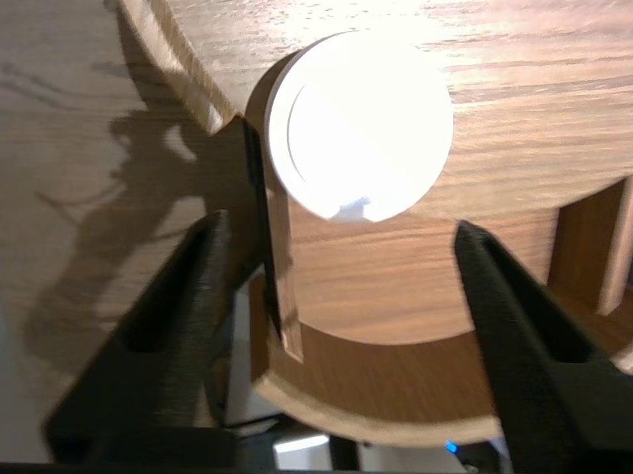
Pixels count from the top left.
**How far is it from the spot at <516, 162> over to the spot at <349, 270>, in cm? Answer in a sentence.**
The spot at <516, 162> and the spot at <349, 270> sit about 17.1 cm from each other.

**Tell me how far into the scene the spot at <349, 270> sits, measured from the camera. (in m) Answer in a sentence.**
The z-distance from the camera to the spot at <349, 270> is 0.379 m.

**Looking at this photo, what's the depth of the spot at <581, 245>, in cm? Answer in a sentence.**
From where the picture was taken, the spot at <581, 245> is about 36.7 cm away.

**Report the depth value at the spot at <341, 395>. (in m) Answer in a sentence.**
The spot at <341, 395> sits 0.323 m from the camera.

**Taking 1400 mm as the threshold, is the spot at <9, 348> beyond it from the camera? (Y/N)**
N

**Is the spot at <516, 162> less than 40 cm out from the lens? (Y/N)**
Y

